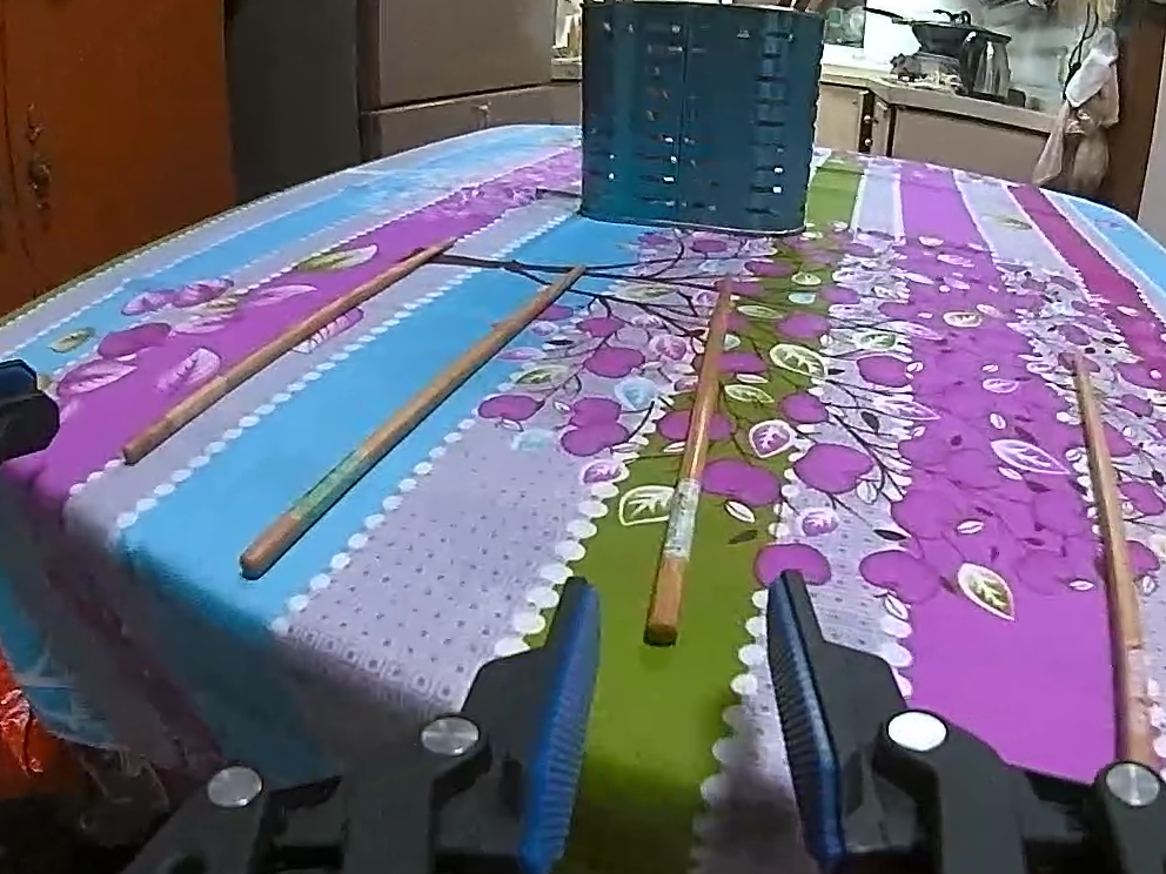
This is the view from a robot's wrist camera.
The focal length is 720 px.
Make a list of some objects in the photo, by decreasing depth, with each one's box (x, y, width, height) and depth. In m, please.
- wooden cabinet: [815, 82, 51, 70], 2.900 m
- wooden cabinet: [878, 107, 167, 76], 1.606 m
- dark blue plastic basket: [581, 1, 243, 233], 0.401 m
- wooden chopstick: [240, 267, 344, 312], 0.165 m
- wooden chopstick: [644, 280, 89, 366], 0.159 m
- wooden chopstick: [1072, 355, 87, 413], 0.123 m

